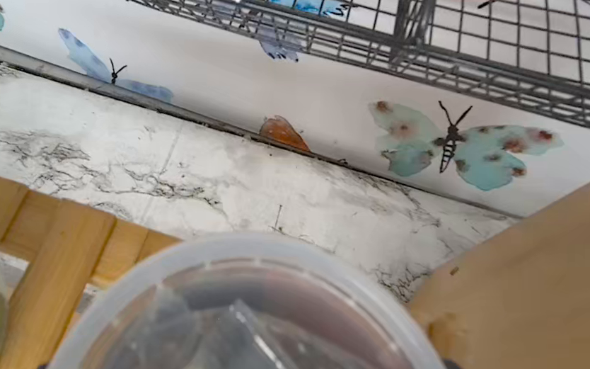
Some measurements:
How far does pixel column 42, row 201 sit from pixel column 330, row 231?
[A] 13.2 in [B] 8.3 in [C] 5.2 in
A
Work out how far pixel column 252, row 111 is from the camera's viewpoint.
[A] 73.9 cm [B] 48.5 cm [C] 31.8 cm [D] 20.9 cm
B
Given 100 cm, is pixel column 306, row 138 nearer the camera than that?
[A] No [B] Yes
B
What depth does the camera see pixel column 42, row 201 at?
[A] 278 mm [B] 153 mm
B
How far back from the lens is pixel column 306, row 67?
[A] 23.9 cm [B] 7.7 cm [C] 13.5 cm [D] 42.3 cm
D
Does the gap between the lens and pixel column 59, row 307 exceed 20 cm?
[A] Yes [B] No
B
